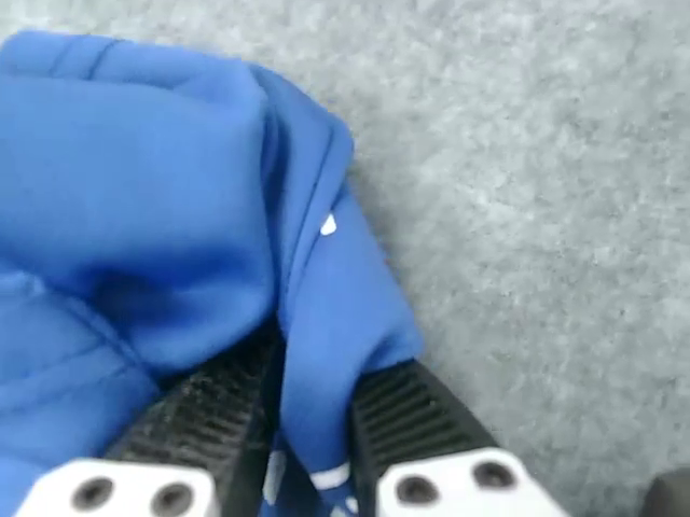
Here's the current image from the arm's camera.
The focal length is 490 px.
<question>From the camera, how far is point x=289, y=56 (centimeters)? Roughly is fine. Number only.</question>
<answer>14</answer>
<question>Depth reading at point x=603, y=154 (centimeters)? Roughly is fine. Number only.</question>
<answer>14</answer>
<question>Work out how far point x=317, y=289 is from the camera's viewpoint. Answer in centimeters. Roughly is fine. Number only.</question>
<answer>10</answer>
